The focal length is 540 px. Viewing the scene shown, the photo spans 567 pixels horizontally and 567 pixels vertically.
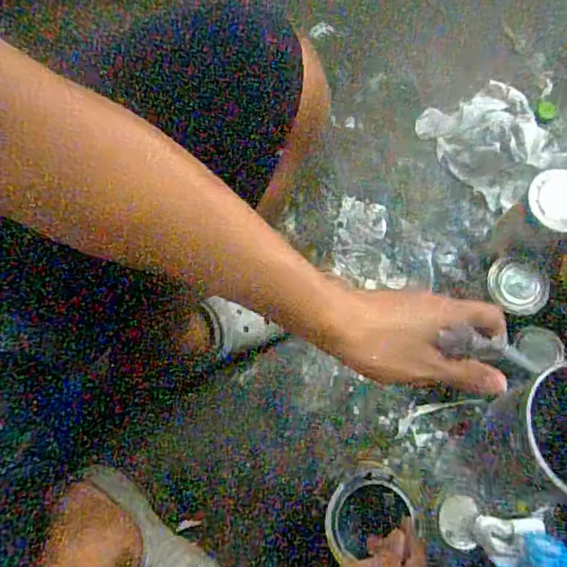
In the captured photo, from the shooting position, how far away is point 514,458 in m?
0.652

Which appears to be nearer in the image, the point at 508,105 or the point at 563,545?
the point at 563,545

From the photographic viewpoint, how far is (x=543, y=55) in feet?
2.579

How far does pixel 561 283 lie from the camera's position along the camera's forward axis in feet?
2.128

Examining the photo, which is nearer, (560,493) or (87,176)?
(87,176)

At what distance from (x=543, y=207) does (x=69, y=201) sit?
0.487m

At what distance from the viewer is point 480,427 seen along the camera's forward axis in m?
0.685

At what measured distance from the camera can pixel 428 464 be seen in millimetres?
691

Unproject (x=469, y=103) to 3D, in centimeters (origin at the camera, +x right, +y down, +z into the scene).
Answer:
(28.8, -28.0, 80.3)

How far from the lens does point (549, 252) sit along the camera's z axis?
0.643 meters

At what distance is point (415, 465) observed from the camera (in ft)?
2.281

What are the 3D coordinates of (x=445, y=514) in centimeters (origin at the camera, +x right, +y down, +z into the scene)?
(19.8, 27.9, 65.2)

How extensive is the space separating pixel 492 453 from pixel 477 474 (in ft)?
0.105

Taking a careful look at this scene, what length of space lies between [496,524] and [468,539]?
3.8 cm

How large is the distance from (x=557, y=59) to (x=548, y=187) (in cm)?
33.4

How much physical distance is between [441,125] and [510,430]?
0.451 meters

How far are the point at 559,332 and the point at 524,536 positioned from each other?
245 millimetres

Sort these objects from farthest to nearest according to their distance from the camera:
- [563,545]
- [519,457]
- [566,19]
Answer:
[566,19]
[519,457]
[563,545]

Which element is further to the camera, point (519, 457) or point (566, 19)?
point (566, 19)

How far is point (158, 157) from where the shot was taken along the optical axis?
1.073ft

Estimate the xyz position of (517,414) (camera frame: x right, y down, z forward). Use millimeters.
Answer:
(299, 166, 672)

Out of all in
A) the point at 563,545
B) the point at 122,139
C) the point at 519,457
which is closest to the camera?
the point at 122,139

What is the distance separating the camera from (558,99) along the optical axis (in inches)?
31.40
